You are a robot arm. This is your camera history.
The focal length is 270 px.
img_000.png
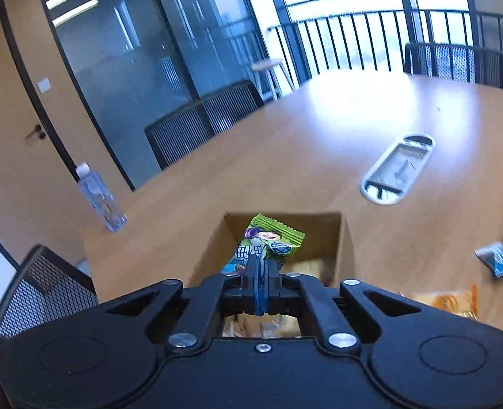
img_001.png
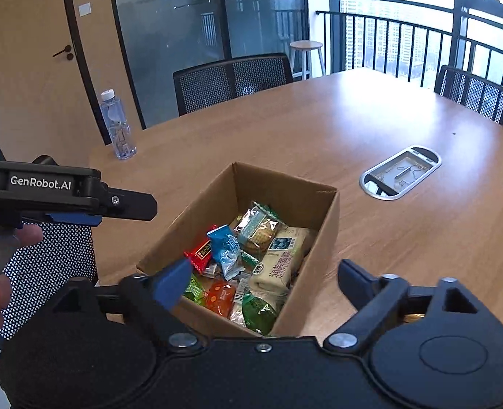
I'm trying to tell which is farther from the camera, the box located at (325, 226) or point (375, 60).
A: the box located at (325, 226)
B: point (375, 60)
B
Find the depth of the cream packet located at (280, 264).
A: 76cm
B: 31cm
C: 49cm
B
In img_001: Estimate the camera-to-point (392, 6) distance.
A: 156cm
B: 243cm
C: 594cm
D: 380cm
A
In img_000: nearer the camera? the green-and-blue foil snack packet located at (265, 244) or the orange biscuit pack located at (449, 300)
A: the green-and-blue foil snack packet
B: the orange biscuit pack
A
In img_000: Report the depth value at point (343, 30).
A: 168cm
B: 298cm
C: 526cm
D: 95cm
A
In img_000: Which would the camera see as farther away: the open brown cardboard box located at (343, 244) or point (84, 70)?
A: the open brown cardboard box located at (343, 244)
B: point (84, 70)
B
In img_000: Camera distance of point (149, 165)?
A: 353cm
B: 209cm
B
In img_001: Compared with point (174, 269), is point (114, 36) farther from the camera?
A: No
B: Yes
B
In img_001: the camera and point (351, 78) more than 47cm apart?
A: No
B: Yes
B
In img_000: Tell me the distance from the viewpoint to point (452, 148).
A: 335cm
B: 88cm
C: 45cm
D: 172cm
C
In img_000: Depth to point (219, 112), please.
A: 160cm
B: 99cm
B
